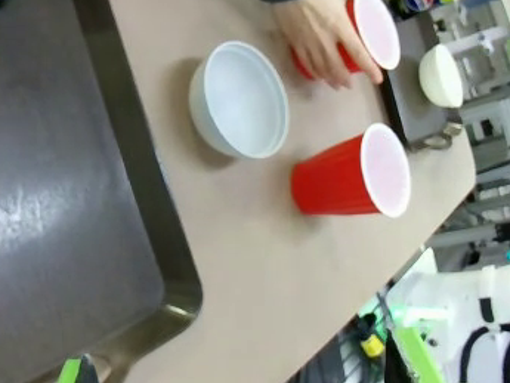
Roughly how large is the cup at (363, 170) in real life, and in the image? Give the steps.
Physical size ≈ 13.0 cm
Edges: (293, 170), (408, 170)
Size in pixels = 408 − 293 = 115 px
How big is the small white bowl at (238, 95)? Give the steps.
Physical size ≈ 11.7 cm
Edges: (239, 42), (239, 156)
Size in pixels = 156 − 42 = 114 px
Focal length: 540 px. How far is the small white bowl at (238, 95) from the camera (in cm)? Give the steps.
Distance = focal length × physical size ÷ size in pixels = 540 × 11.7 ÷ 114 = 55.4 cm
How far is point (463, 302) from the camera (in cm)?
98.0
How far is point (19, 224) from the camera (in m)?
0.383
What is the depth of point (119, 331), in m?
0.423
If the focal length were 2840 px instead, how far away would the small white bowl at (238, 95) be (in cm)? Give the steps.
Distance = focal length × physical size ÷ size in pixels = 2840 × 11.7 ÷ 114 = 291.5 cm
